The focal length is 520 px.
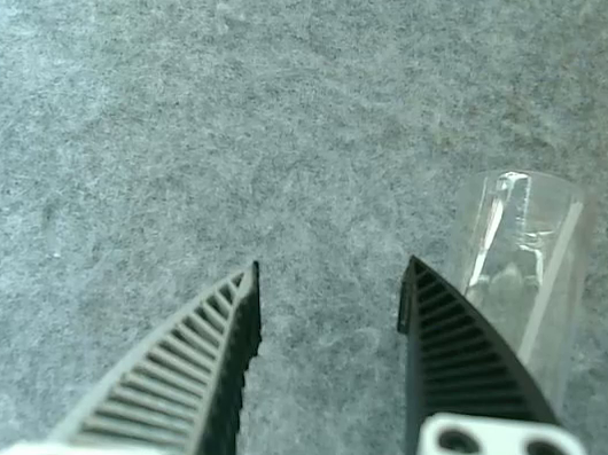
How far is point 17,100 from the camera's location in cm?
21.8

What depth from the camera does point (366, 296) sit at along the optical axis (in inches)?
7.53

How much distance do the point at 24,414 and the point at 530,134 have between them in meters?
0.22

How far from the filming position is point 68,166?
209 mm

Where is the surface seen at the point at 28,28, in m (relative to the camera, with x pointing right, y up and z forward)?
(-0.120, 0.087, 0.229)

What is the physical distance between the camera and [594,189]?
0.663 ft

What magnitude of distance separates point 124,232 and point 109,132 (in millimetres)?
44

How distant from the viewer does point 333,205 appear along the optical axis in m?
0.20

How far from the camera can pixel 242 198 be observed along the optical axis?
203mm

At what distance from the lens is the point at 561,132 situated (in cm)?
21.1

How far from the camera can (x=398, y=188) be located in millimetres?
204

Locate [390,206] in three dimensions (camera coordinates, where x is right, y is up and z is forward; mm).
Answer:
(34, 8, 202)

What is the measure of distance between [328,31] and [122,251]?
12.8cm

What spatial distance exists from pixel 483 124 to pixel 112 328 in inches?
6.51

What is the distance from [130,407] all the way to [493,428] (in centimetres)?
6.0

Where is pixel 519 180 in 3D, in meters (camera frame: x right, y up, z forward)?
(0.081, 0.018, 0.191)

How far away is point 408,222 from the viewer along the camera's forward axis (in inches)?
7.86

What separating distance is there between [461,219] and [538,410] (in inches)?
4.67
